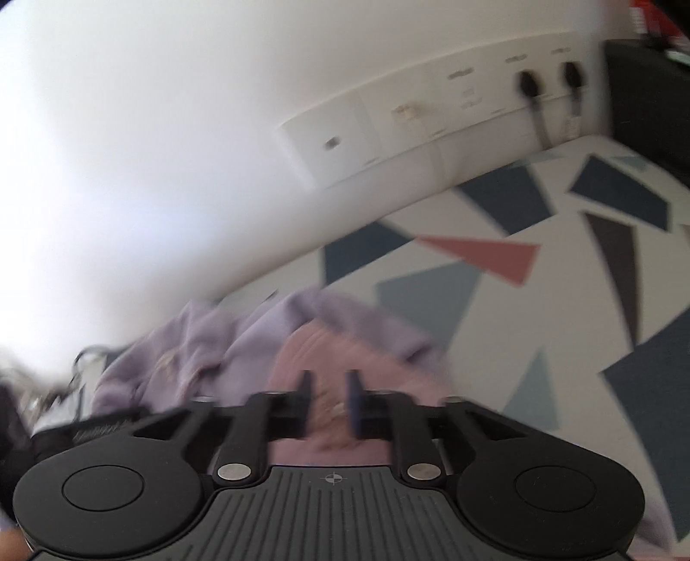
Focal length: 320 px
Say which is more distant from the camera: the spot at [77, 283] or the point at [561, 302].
spot at [77, 283]
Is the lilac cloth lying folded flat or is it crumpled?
It is crumpled in a loose heap.
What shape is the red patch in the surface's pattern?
A triangle
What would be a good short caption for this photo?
Crumpled fabric on a patterned surface
